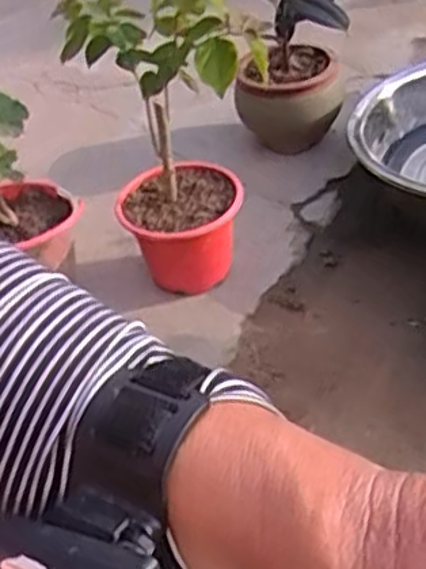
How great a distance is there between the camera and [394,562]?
215 millimetres

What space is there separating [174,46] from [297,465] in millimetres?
743

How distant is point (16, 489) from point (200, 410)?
71 mm

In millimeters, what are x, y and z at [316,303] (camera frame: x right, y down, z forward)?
(138, 25, 1056)

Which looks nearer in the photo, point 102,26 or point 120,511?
point 120,511

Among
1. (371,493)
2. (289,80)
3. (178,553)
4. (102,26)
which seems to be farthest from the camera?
(289,80)

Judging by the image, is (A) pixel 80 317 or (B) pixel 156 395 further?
(A) pixel 80 317

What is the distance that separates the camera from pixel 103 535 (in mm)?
241

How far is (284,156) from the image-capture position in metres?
1.274

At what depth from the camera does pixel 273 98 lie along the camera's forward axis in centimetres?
122.5

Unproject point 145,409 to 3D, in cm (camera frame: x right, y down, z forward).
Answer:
(-2.1, 3.9, 25.2)

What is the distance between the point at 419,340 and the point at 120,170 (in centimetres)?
69.9

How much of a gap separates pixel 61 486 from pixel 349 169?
3.311 ft

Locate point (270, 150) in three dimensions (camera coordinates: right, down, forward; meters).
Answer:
(0.094, -0.219, 1.294)

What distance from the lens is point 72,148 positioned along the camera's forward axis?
1.543 metres

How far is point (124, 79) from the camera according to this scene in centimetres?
142.8

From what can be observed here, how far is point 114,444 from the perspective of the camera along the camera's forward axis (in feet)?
0.820

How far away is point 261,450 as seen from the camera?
0.244 m

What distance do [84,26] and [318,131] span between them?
1.370 feet

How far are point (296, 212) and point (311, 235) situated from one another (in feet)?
0.218

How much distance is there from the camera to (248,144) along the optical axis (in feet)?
4.275

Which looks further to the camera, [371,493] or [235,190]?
[235,190]

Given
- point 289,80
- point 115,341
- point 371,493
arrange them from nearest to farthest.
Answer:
1. point 371,493
2. point 115,341
3. point 289,80
